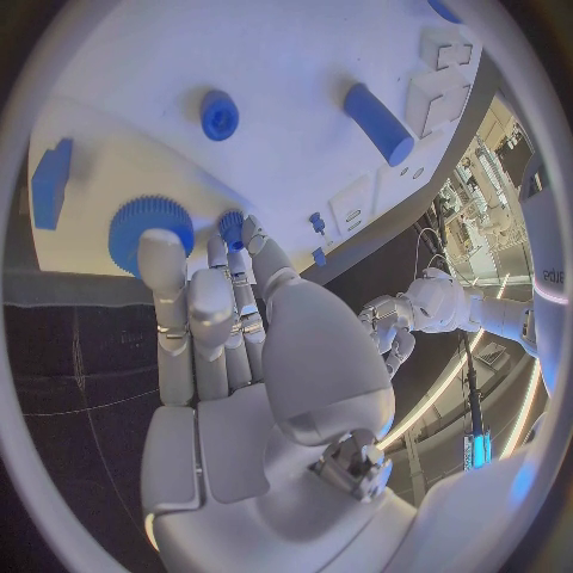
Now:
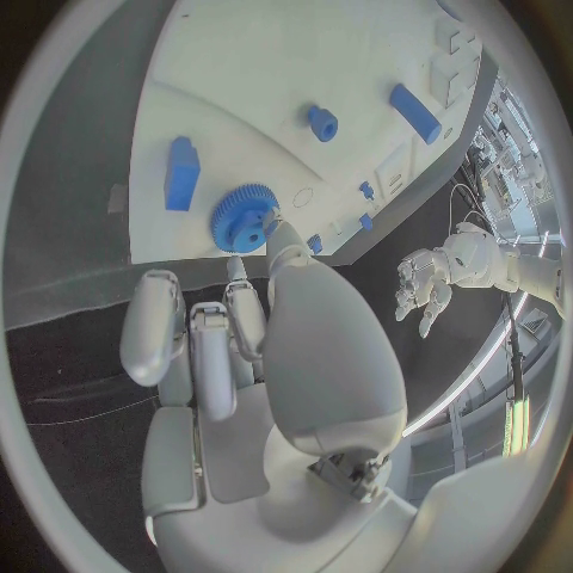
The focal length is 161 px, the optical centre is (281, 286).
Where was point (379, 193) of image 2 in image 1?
[333, 228]
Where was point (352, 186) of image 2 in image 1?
[298, 216]
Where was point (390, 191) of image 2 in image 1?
[348, 227]
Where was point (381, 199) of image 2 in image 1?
[336, 235]
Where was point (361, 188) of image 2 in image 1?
[310, 219]
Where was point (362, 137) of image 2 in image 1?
[305, 153]
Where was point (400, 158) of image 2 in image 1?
[360, 191]
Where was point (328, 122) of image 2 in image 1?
[218, 107]
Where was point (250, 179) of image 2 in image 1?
[148, 191]
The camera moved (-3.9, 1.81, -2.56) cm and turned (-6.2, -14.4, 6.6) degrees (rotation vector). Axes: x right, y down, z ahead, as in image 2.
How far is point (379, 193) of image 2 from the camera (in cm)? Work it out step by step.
Same point in image 1: (333, 228)
Lens distortion: too large to triangulate
Estimated depth ≈ 22.5 cm
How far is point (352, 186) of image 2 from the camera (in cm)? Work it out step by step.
Same point in image 1: (298, 216)
Lens distortion: too large to triangulate
Estimated depth ≈ 17.4 cm
